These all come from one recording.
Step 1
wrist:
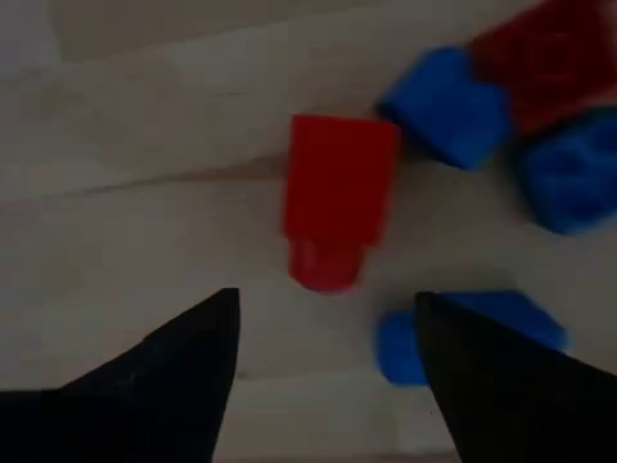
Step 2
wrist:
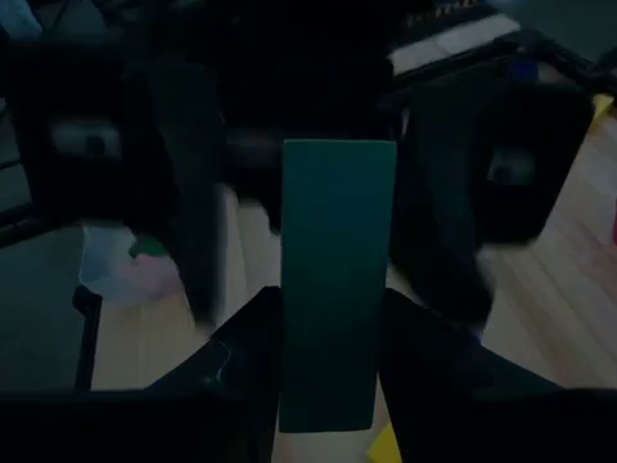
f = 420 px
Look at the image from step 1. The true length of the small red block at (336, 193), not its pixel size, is 5.5 centimeters.
